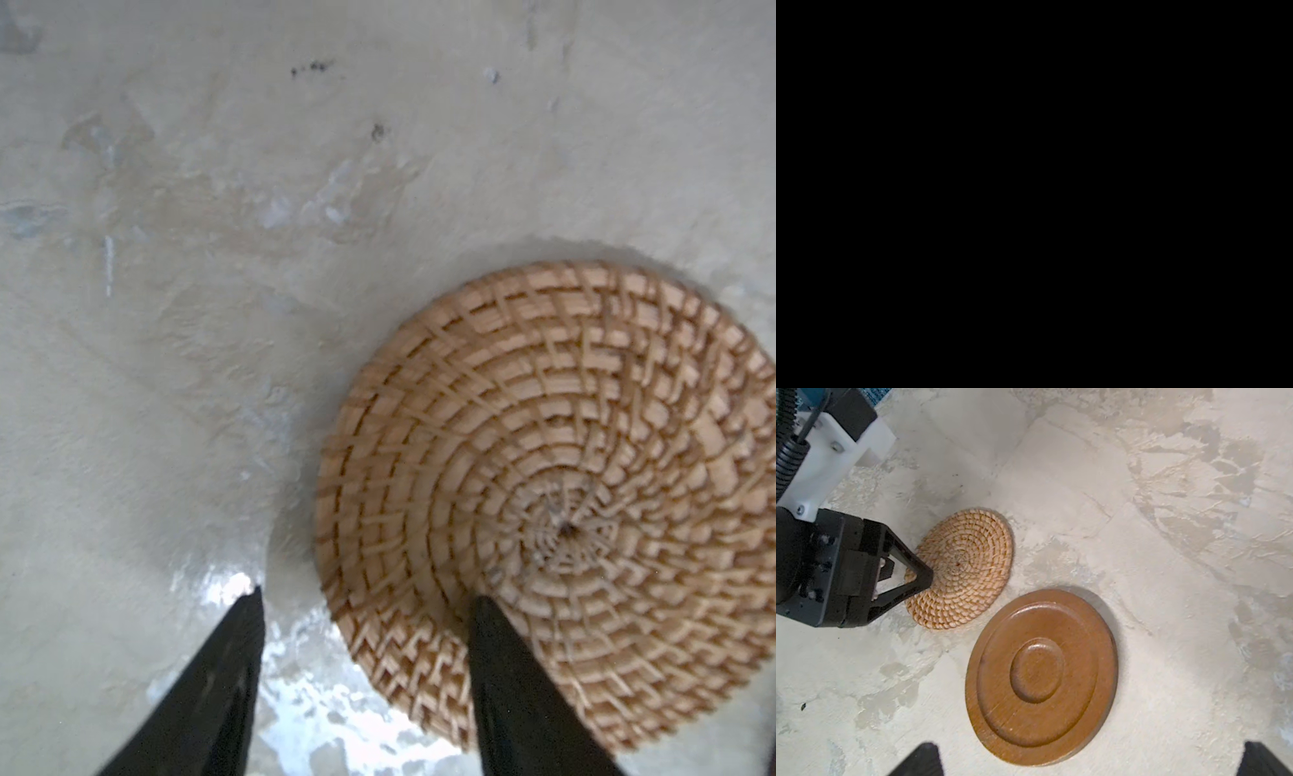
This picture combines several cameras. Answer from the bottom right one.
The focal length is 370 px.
Please estimate the fingertips' distance from the wooden coaster at pixel <1041, 677>. Give it in meters. A rough figure will do.

0.16

